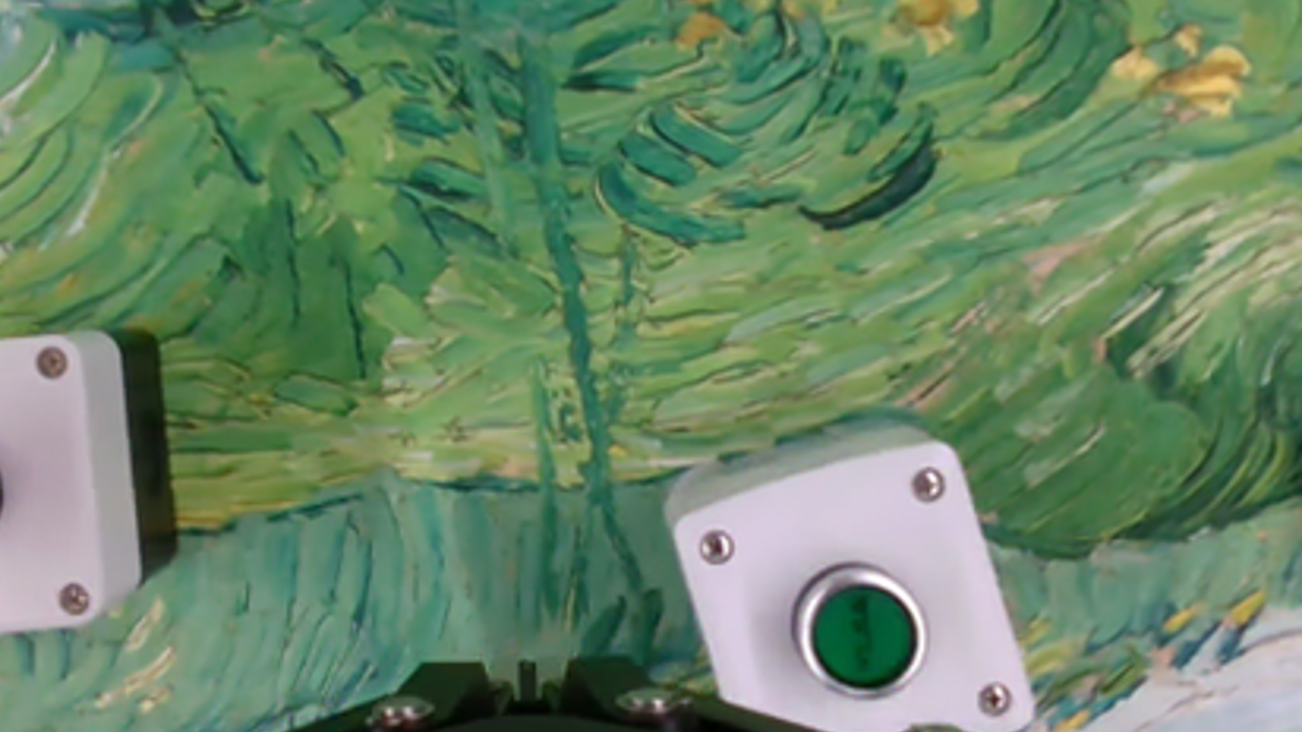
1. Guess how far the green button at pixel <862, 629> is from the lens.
33.1 centimeters from the camera.
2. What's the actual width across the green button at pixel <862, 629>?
Close to 2.4 centimeters.
